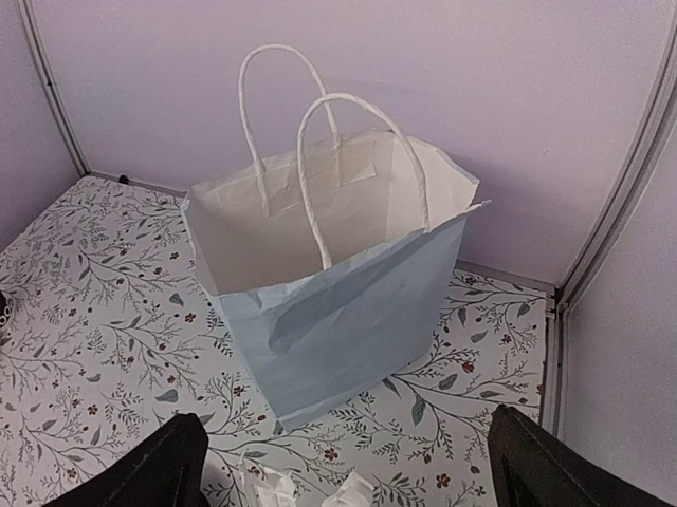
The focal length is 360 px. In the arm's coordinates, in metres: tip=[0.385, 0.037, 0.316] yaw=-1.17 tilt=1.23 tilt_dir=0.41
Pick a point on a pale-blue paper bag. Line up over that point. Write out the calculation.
Pale-blue paper bag: at (339, 286)
Where the gripper would land: (347, 479)
Gap right in the picture ≈ -0.003 m
Gap up in the picture ≈ 0.111 m
Picture right, in the arm's axes = (cos(yaw), sin(yaw)) = (cos(-1.17), sin(-1.17)) = (0.390, -0.921)
Picture up, in the arm's axes = (-sin(yaw), cos(yaw)) = (0.921, 0.390)
Move = gap right × picture right + gap up × picture up = -0.003 × (0.390, -0.921) + 0.111 × (0.921, 0.390) = (0.101, 0.046) m
Goal = tip + move = (0.385, 0.037) + (0.101, 0.046) = (0.486, 0.083) m
Distance to move = √(0.101² + 0.046²) = 0.111 m
Already lined up (within 0.02 m)? 0.111 ≥ 0.02, so no
